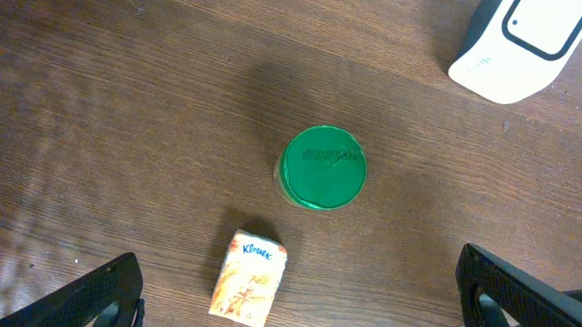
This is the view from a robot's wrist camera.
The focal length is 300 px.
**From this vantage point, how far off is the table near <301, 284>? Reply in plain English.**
It's about 0.298 m away.

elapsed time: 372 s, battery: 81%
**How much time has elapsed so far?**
The elapsed time is 372 s.

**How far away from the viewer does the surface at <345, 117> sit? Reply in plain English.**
Close to 0.327 m.

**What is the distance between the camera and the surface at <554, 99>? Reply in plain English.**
Roughly 0.368 m.

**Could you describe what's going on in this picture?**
The camera looks down at a dark brown wooden surface with a few items spread across it. A round green-topped object sits near the middle, a small packet labelled Kleenex lies below it, and part of a white object with a dark outline shows in the upper right corner. Two dark gripper fingers reach in from the lower corners.

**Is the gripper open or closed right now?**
The gripper is open, with its two dark fingers spread wide apart.

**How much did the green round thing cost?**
I can't tell from the photo.

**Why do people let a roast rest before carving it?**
Resting helps the meat hold on to its juices when it's cut.

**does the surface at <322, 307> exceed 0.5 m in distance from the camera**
no

